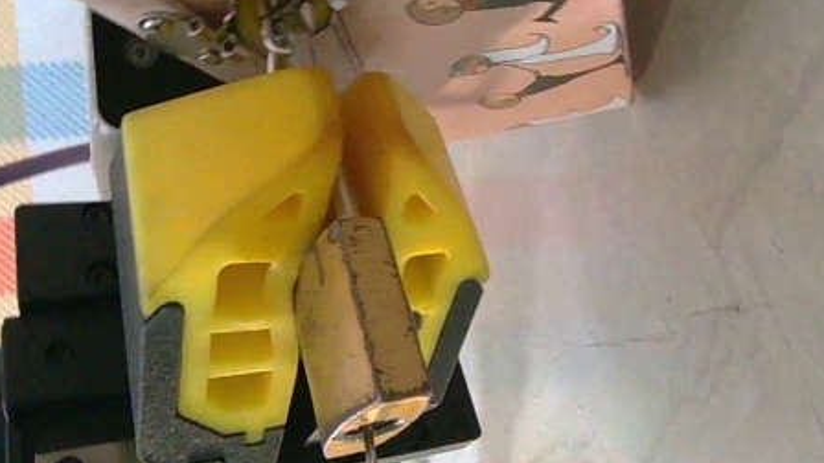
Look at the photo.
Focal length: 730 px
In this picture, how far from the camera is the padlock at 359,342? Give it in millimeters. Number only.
97

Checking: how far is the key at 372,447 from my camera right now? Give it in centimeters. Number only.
11.0

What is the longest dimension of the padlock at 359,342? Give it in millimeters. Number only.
35

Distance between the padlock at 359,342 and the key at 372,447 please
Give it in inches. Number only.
0.9

